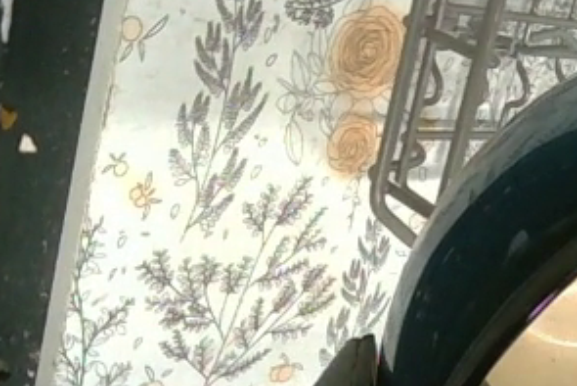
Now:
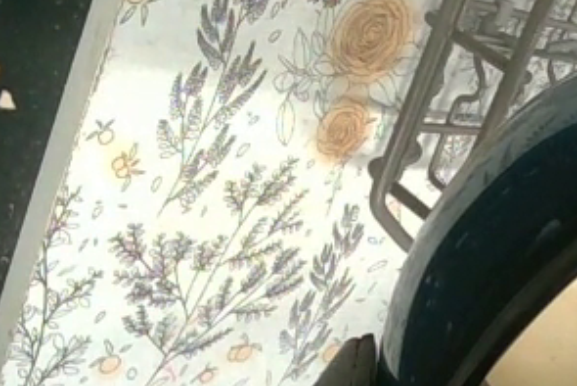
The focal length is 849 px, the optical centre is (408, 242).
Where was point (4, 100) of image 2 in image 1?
[26, 144]
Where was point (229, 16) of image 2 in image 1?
[224, 45]
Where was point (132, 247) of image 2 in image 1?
[159, 274]
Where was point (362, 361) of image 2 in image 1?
on the gripper
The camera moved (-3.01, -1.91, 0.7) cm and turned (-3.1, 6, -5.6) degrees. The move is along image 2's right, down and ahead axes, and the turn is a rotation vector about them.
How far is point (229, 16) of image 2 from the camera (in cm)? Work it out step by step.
In image 1: (224, 45)
Lens distortion: small
Corrected for the turn = (224, 45) rotated by (3.1, -6, 5.6) degrees = (149, -33)
Disparity in x = 149 - 229 = -80 px
Pixels from centre = 149 - 408 = -259 px
Depth = (focal length * move right - pixels from centre * move ahead) / disparity = (849 * (-3.01) - (-259) * 0.7) / (-80) = (-2555.49 - (-181.3)) / (-80) = -2374.19 / (-80) = 29.7 cm
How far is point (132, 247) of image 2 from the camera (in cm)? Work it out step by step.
In image 1: (159, 274)
Lens distortion: small
Corrected for the turn = (159, 274) rotated by (3.1, -6, 5.6) degrees = (59, 199)
Disparity in x = 59 - 132 = -73 px
Pixels from centre = 59 - 408 = -349 px
Depth = (focal length * move right - pixels from centre * move ahead) / disparity = (849 * (-3.01) - (-349) * 0.7) / (-73) = (-2555.49 - (-244.3)) / (-73) = -2311.19 / (-73) = 31.7 cm
